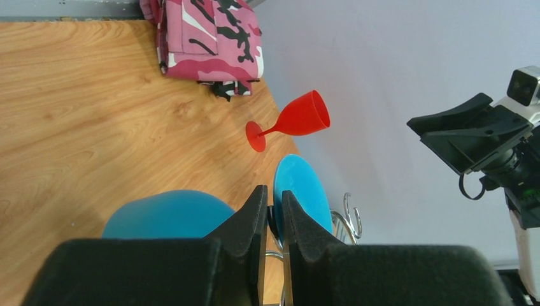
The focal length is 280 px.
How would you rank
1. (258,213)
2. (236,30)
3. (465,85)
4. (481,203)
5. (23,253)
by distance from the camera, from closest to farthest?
(258,213) → (23,253) → (236,30) → (465,85) → (481,203)

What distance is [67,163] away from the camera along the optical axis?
0.282 meters

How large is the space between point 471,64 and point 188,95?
0.665 meters

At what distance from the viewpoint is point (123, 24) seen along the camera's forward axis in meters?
0.394

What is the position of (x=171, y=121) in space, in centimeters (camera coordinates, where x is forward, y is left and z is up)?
(42.3, 15.9, 5.3)

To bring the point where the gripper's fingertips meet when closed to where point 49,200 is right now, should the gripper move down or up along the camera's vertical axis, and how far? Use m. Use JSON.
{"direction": "down", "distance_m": 0.024}

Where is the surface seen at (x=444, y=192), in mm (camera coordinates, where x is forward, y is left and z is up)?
(821, -512, -109)

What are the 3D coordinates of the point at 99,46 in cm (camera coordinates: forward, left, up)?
(35.2, 22.7, 14.2)

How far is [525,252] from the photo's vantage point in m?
0.469

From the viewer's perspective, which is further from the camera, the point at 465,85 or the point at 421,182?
the point at 421,182

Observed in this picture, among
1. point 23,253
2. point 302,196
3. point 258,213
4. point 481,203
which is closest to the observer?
point 258,213

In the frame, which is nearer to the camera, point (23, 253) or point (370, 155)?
point (23, 253)

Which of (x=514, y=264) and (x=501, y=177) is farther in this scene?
(x=514, y=264)

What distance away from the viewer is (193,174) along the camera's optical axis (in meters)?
0.431

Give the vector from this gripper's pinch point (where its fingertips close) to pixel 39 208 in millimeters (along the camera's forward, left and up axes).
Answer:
(102, 217, -30)

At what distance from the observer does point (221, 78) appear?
50.5cm

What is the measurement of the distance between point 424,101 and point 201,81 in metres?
0.581

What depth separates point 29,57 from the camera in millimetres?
279

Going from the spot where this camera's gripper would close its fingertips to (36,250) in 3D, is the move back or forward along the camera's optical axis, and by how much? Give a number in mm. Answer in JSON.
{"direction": "forward", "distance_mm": 92}

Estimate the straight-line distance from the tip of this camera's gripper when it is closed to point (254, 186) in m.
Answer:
0.426

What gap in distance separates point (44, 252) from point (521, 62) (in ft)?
3.013

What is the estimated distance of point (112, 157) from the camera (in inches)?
12.79

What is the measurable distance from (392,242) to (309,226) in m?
1.000

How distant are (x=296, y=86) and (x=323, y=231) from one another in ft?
2.531

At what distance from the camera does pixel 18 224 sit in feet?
0.774

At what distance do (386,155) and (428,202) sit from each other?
20.5cm

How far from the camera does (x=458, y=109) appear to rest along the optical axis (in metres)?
0.397
